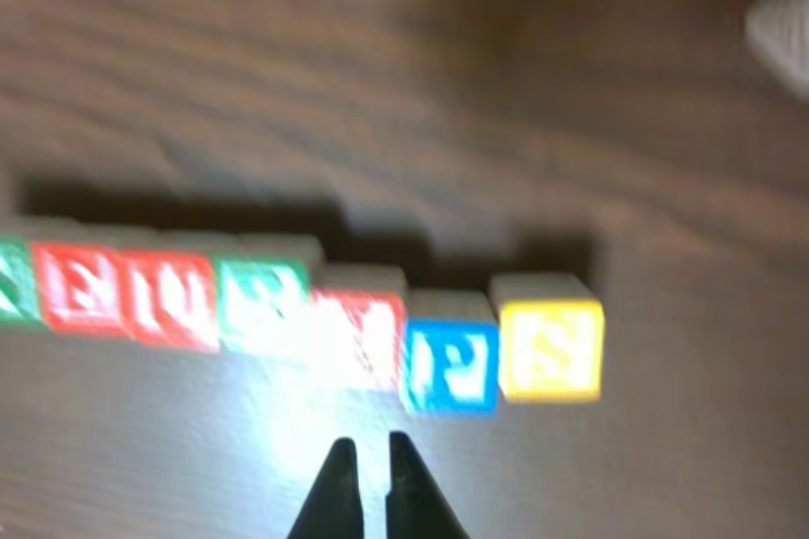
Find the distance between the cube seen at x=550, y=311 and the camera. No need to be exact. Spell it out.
Six inches.
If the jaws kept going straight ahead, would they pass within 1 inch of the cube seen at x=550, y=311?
No.
